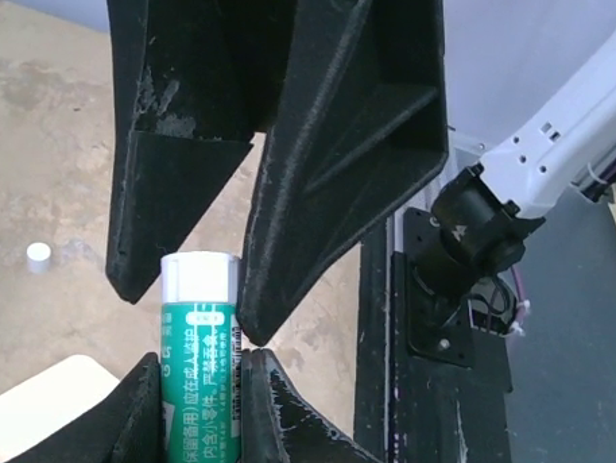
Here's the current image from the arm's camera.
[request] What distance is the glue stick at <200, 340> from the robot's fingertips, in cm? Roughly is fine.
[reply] 2
